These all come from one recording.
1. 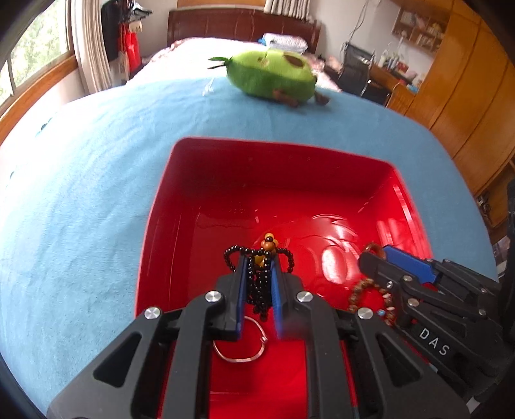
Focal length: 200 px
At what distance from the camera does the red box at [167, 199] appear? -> Approximately 15.6 centimetres.
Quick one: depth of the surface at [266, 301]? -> Approximately 10.4 centimetres.
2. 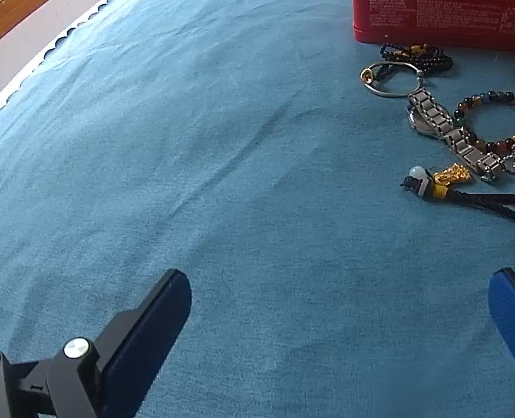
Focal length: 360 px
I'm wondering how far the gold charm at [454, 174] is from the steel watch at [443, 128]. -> My estimate is 3.8 centimetres.
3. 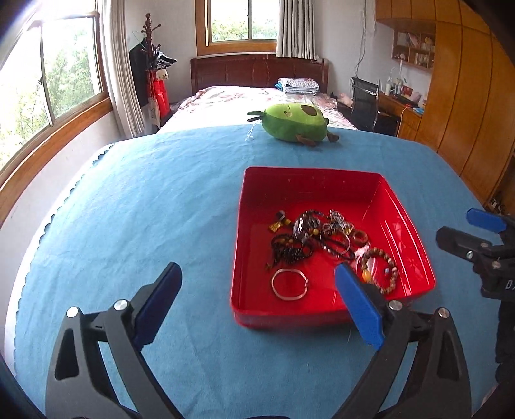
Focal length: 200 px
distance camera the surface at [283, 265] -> About 26.6 centimetres from the camera.
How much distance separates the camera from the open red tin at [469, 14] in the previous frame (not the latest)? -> Approximately 24.9 centimetres.
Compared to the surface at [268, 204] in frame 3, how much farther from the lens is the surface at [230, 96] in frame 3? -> It's 157.9 centimetres farther away.
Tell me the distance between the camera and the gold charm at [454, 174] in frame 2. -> Somewhere near 19.8 centimetres.
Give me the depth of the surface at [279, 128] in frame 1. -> 30.1 centimetres.
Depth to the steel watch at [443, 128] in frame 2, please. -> It's 21.6 centimetres away.
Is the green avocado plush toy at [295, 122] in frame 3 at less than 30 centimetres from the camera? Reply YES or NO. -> NO
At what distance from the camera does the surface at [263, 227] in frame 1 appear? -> I'd estimate 20.8 centimetres.
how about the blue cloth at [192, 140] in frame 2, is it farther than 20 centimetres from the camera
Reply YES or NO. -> YES
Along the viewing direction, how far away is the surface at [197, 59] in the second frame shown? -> It's 35.5 centimetres away.
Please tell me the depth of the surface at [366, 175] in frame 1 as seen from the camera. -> I'd estimate 21.3 centimetres.
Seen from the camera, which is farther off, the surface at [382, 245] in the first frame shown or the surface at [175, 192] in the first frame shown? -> That's the surface at [382, 245] in the first frame shown.
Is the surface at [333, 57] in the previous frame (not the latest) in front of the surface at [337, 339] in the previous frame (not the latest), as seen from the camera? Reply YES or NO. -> NO
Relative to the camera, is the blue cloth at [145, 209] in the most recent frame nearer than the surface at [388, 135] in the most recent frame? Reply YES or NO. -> YES
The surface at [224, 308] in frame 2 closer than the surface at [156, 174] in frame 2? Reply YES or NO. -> YES
